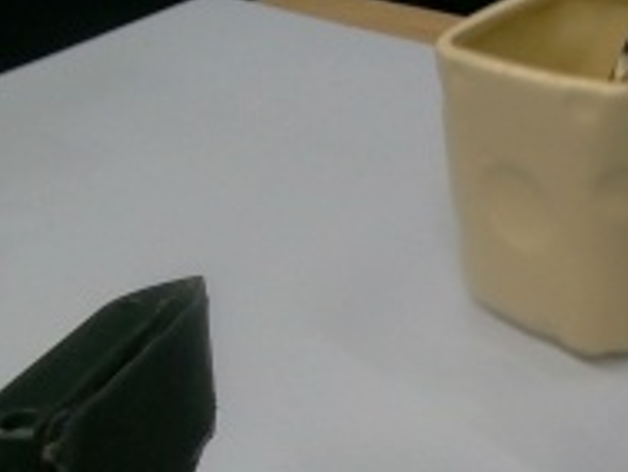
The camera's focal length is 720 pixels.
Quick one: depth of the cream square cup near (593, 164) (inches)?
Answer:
The cream square cup near (593, 164) sits about 7.9 inches away.
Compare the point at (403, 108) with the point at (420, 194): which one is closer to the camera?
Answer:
The point at (420, 194), by the look of it.
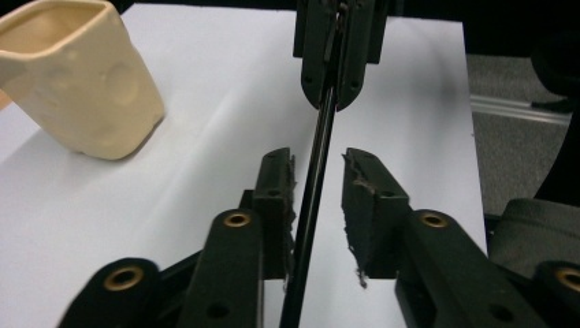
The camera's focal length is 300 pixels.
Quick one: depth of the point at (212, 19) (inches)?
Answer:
The point at (212, 19) sits about 17.2 inches away.
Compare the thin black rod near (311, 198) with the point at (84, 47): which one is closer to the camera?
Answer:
The thin black rod near (311, 198), by the look of it.
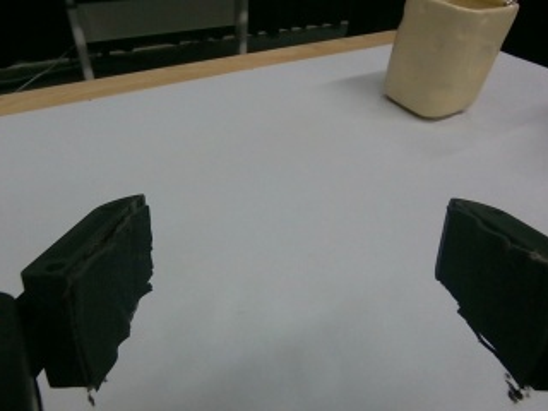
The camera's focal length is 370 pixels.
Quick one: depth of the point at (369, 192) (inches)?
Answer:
The point at (369, 192) sits about 12.0 inches away.
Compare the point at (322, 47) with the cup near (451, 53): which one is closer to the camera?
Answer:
The cup near (451, 53), by the look of it.
